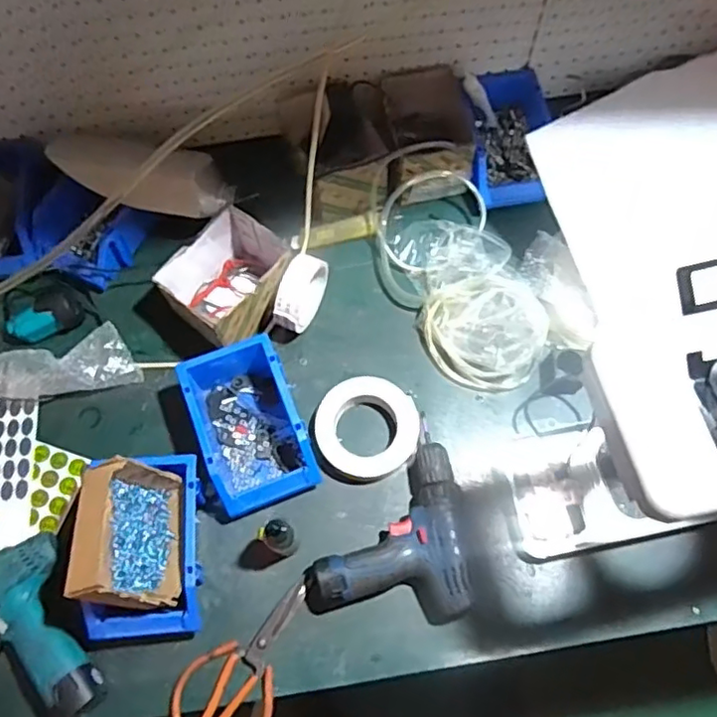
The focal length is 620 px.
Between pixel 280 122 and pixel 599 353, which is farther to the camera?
pixel 280 122

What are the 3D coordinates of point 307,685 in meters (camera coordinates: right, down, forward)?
(-0.055, 0.352, 0.655)

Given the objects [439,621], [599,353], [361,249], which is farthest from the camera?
[361,249]

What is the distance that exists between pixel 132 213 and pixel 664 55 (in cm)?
77.7

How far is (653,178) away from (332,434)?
51.7 cm

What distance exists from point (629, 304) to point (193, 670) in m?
0.647

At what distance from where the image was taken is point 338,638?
2.254ft

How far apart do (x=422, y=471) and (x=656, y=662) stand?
0.967 m

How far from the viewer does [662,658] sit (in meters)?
1.304

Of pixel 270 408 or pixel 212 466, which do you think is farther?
pixel 270 408

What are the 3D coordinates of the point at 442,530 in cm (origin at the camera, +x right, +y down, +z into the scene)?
(9.2, 18.9, 67.3)

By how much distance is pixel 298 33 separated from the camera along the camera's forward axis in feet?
2.553

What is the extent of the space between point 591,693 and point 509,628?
31.27 inches

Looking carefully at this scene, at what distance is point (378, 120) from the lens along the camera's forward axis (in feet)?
2.796

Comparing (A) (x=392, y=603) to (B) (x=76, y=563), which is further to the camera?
(A) (x=392, y=603)

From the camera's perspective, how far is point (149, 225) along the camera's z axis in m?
0.868

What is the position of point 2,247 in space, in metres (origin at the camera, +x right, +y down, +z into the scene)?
(-0.468, -0.145, 0.819)

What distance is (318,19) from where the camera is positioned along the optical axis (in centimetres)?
76.4

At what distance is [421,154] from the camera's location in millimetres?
809

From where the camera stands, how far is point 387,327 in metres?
0.811

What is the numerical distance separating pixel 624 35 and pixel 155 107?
64.6 cm

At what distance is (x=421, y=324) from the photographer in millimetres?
819

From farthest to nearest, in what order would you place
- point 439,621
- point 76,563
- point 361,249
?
point 361,249 → point 439,621 → point 76,563
